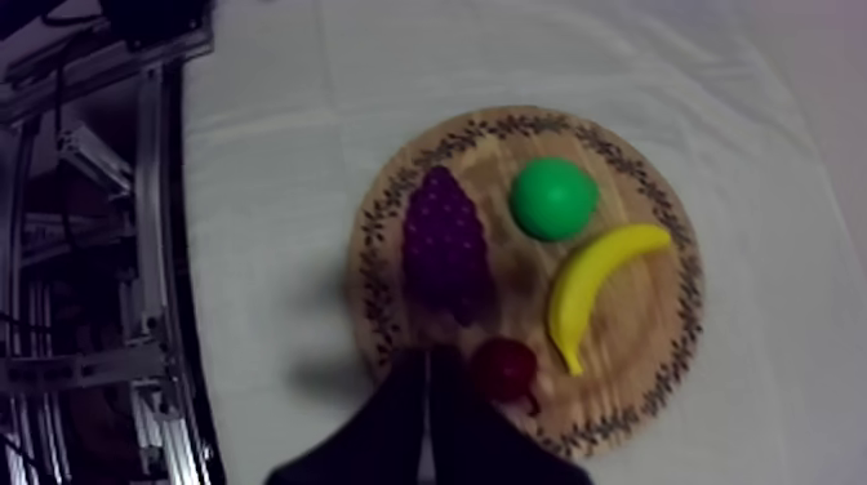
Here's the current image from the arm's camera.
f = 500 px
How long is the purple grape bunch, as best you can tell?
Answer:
Approx. 11.7 centimeters
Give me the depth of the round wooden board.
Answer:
Approx. 38.8 centimeters
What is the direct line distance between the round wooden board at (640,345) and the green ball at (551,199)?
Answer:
Approx. 14.5 centimeters
